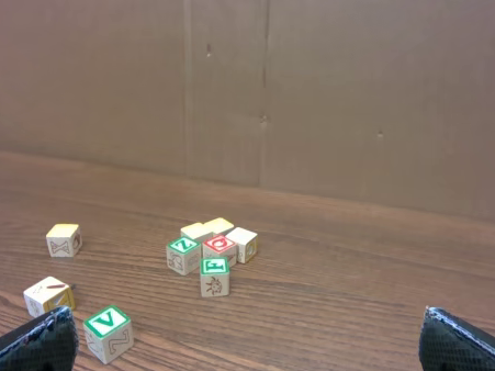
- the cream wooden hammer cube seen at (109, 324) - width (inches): 1.6
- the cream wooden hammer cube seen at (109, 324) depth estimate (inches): 12.0
